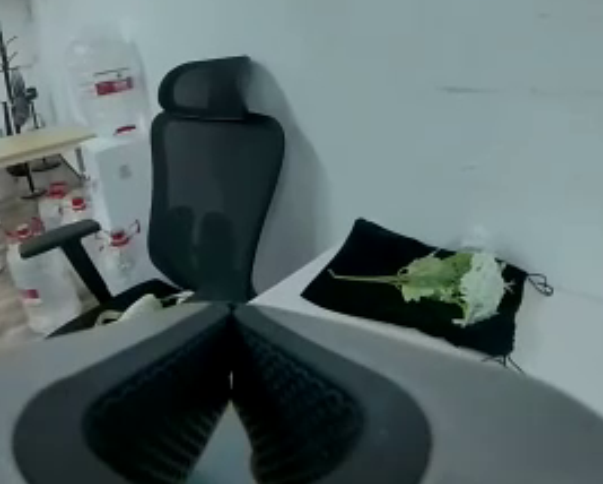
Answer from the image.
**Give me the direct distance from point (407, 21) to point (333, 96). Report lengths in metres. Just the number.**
0.221

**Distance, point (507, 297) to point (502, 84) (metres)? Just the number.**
0.316

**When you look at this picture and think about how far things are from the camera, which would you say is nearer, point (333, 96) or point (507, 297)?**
point (507, 297)

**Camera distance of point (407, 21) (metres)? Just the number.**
0.503

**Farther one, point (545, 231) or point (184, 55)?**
point (184, 55)

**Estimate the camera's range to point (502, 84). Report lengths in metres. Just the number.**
0.462

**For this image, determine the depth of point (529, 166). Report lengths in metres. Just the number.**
0.493

